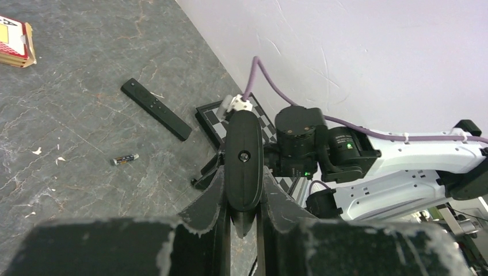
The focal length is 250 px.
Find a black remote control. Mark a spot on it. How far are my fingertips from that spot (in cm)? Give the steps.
Where the fingertips would meet: pixel (244, 169), depth ≈ 14.9 cm
Black remote control: pixel (156, 109), depth ≈ 46.7 cm
Forward = object depth - fingertip depth = 46.7 - 14.9 = 31.8 cm
Right of the fingertips ≈ -17.1 cm
Down from the fingertips ≈ -7.4 cm
Straight-line distance = sqrt(forward^2 + right^2 + down^2) = sqrt(31.8^2 + (-17.1)^2 + (-7.4)^2) = 36.9 cm
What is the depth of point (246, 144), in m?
0.094
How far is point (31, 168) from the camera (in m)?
0.286
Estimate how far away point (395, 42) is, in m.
0.668
